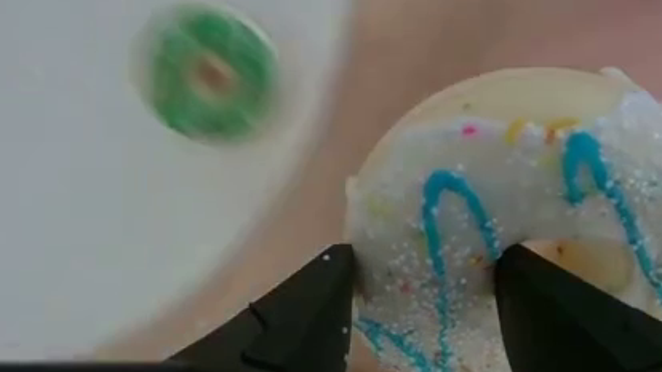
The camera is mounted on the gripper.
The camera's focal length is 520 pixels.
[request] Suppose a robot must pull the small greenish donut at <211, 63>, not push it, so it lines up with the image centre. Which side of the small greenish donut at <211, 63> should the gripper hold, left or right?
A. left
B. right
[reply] B. right
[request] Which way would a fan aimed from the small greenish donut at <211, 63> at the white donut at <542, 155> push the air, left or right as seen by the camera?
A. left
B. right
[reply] B. right
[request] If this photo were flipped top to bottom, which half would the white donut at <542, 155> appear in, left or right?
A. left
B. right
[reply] B. right
